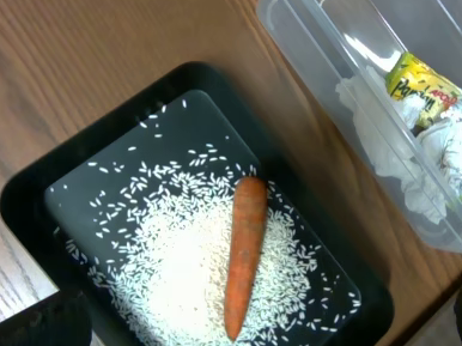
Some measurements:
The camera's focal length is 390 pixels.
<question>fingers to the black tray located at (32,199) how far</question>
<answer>272 mm</answer>
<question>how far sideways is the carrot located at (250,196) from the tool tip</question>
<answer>16 mm to the left</answer>
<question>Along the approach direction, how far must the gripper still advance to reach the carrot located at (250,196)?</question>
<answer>201 mm</answer>
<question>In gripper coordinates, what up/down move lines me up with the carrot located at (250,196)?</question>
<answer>85 mm down</answer>
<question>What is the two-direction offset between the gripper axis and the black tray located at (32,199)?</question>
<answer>183 mm to the left / 79 mm down</answer>
